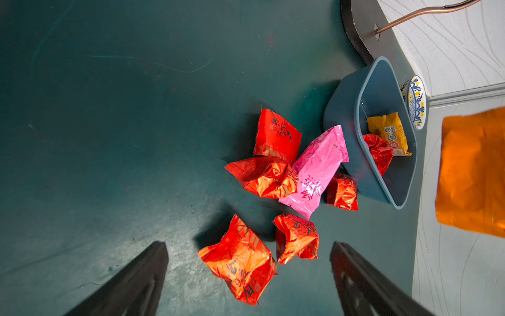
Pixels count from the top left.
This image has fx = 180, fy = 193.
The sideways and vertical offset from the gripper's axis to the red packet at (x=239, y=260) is 1.2 centimeters left and 8.6 centimeters down.
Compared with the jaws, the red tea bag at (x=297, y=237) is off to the right.
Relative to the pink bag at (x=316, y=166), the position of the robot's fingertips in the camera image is lower.
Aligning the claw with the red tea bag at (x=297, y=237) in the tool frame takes 5.5 centimeters right and 8.9 centimeters down.
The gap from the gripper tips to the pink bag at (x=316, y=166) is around 16.5 centimeters.
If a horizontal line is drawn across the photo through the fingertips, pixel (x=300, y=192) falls above it.
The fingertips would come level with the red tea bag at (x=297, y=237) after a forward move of 8.3 centimeters.
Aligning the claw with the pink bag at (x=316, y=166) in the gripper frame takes 8.6 centimeters right and 2.9 centimeters down.
